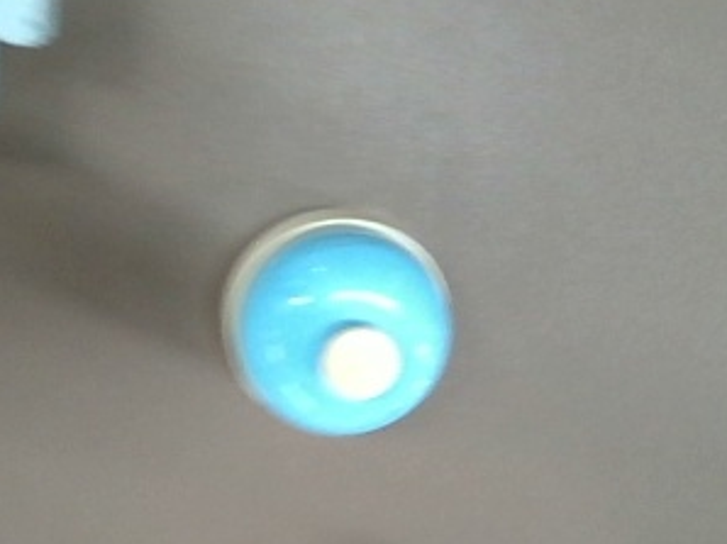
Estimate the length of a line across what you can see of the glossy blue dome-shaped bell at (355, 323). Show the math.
Real size: about 6.4 cm
Edges: (223, 323), (450, 323)
Size in the image = 450 - 223 = 227 px
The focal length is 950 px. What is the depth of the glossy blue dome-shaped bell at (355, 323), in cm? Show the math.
Depth = focal length * real size / size in the image = 950 * 6.4 / 227 = 26.8 cm
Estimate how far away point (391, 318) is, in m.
0.249
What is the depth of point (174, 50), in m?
0.257
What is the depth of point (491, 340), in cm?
28.7
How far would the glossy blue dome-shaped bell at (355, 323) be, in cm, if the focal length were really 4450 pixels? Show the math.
Depth = focal length * real size / size in the image = 4450 * 6.4 / 227 = 125.5 cm
